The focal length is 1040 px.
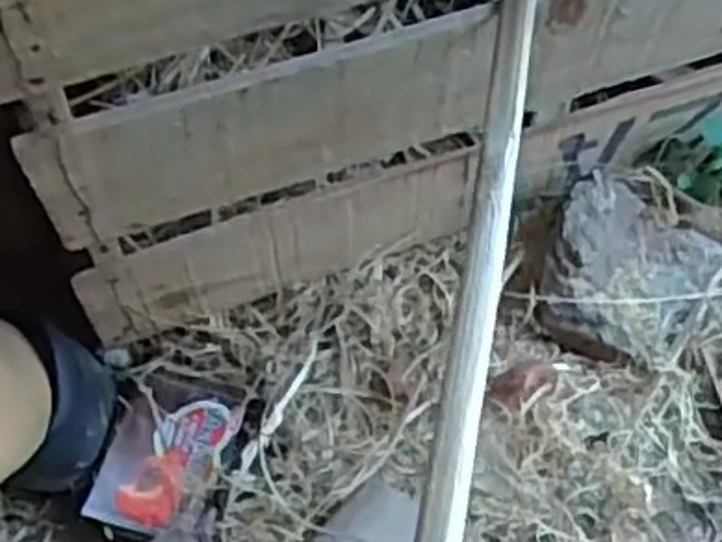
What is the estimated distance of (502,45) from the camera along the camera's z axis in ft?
1.406

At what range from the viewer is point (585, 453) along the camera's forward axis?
56.5 centimetres

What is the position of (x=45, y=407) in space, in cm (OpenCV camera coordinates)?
(-16.0, 6.9, 52.8)

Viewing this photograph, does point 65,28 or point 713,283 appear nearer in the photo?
point 65,28

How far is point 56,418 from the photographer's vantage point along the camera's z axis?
0.535 metres

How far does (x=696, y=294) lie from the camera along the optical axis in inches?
23.73

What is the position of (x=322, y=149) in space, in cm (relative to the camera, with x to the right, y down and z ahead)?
(-1.9, -5.8, 49.5)

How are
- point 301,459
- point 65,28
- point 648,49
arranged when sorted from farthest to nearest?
point 301,459
point 648,49
point 65,28

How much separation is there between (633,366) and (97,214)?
0.308 m

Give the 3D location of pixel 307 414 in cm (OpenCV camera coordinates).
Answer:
(-3.0, 8.0, 58.1)

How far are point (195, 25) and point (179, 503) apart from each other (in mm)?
284

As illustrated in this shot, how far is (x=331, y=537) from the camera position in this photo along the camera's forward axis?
52.2cm

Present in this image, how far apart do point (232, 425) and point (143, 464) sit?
0.171 feet

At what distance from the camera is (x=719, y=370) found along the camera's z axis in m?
0.596

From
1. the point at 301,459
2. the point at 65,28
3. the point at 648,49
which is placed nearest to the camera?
the point at 65,28

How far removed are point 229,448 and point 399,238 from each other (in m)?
0.155

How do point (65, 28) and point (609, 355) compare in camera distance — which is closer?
point (65, 28)

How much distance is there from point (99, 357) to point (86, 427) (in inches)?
2.53

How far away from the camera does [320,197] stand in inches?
21.72

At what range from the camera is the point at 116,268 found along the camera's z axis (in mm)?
533

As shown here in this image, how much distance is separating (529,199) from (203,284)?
0.201m

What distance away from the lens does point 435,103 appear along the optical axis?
0.492 m
